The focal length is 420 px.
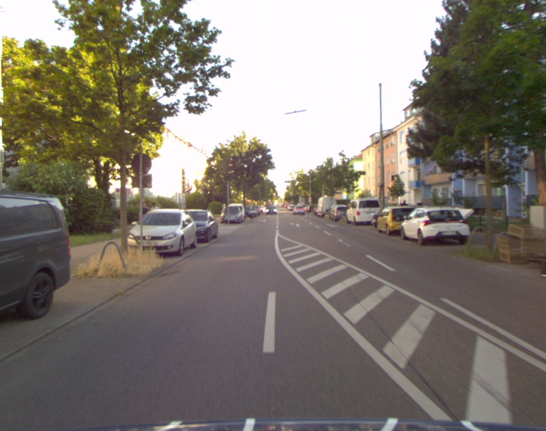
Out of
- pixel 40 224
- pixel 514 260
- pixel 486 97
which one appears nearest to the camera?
pixel 40 224

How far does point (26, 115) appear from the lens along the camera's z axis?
323 inches

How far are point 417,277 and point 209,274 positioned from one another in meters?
4.89

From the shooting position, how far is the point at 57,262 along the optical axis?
21.0 ft

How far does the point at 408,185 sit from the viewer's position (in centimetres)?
5809

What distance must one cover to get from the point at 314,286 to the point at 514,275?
17.4 ft

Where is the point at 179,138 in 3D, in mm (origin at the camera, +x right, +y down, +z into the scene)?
(-15762, -12666, 68583)

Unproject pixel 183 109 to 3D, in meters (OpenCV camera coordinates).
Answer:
(-2.39, -2.81, 10.91)

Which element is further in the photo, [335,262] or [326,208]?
[326,208]

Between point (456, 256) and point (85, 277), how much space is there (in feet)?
36.4

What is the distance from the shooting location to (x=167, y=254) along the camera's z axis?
1261 centimetres

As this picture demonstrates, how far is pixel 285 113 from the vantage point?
1146 inches

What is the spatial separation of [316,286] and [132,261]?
5.05 m

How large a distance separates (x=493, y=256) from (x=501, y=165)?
41.1ft

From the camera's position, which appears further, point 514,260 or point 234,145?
point 234,145

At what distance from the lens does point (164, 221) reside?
15746 mm

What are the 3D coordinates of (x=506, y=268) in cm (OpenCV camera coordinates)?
(594, 137, 1119)

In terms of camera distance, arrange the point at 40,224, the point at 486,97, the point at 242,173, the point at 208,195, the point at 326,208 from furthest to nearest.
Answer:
the point at 208,195 → the point at 326,208 → the point at 242,173 → the point at 486,97 → the point at 40,224

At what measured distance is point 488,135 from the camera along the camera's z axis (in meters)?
12.4

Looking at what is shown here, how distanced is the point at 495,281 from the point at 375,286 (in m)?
3.13

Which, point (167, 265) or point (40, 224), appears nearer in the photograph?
point (40, 224)

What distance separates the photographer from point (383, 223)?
71.4 ft

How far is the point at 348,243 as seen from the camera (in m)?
18.1
